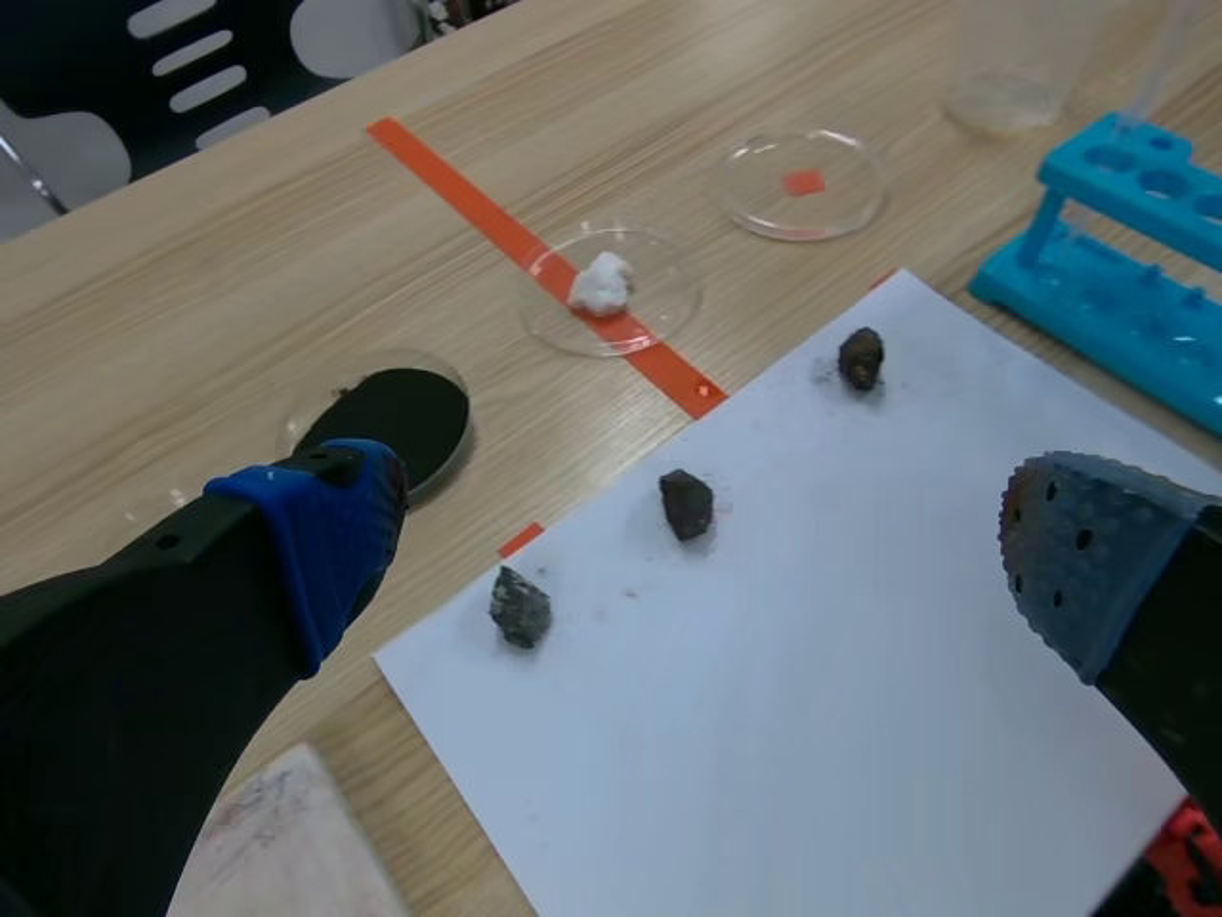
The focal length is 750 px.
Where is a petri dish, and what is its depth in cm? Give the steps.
Pixel: (799, 186)
Opposite edges: (716, 185), (884, 185)
Apparent size = 884 − 716 = 168 px
Actual size ≈ 9.1 cm
Depth = focal length × actual size ÷ apparent size = 750 × 9.1 ÷ 168 = 40.6 cm
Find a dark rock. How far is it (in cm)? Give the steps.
Pixel: (684, 495)
Opposite edges: (672, 472), (702, 531)
Apparent size = √((702 − 672)² + (531 − 472)²) = 66 px
Actual size ≈ 2.6 cm
Depth = focal length × actual size ÷ apparent size = 750 × 2.6 ÷ 66 = 29.5 cm
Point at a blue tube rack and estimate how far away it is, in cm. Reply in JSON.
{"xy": [1152, 329], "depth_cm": 31.4}
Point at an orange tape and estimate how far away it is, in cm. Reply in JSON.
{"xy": [659, 363], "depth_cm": 34.9}
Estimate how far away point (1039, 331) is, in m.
0.34
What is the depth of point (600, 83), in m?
0.49
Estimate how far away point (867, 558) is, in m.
0.28
